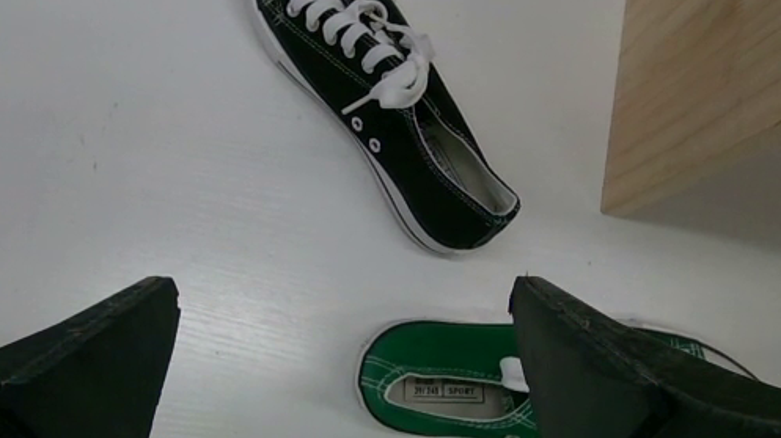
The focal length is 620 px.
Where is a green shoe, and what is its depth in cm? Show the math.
Pixel: (434, 377)
Opposite edges: (447, 435), (453, 324)
Apparent size = √((453 − 447)² + (435 − 324)²) = 111 px
Physical size ≈ 6.1 cm
Depth = focal length × physical size / apparent size = 620 × 6.1 / 111 = 34.1 cm
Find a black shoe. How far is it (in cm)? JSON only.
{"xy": [333, 30], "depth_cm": 35.6}
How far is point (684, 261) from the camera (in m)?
0.422
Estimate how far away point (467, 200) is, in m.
0.341
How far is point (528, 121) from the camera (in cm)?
43.2
